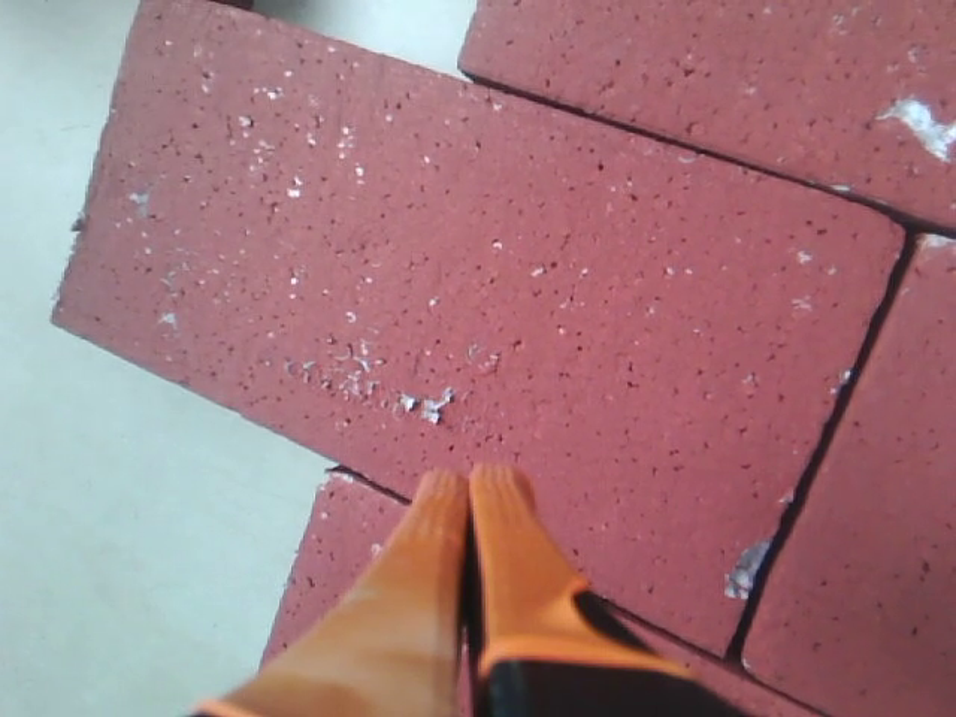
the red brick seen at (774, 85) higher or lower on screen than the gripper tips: higher
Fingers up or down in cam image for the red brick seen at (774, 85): up
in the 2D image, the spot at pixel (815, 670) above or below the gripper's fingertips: below
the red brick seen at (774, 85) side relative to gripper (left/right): right
